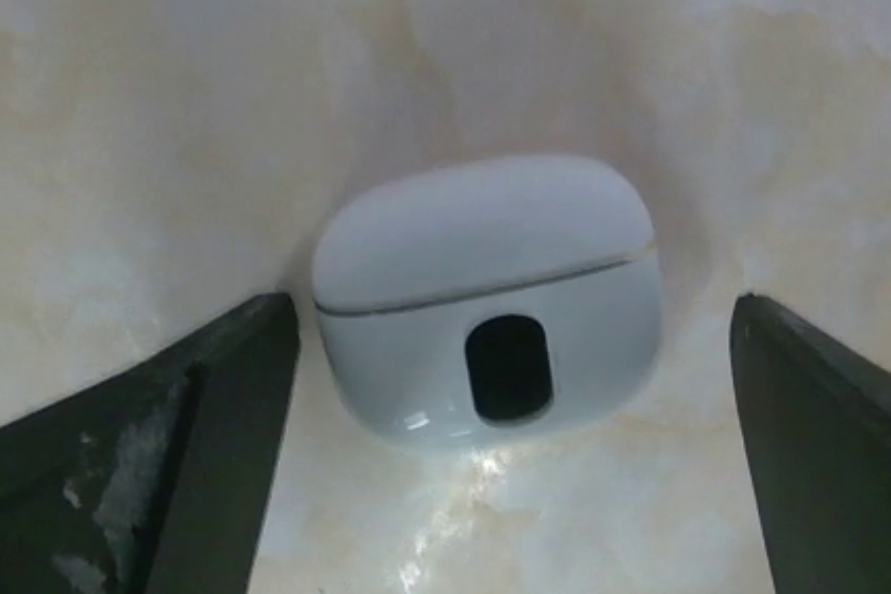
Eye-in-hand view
Please work out how wide the white charging case located at (485, 262) is. Measure in m.
Answer:
about 0.052 m
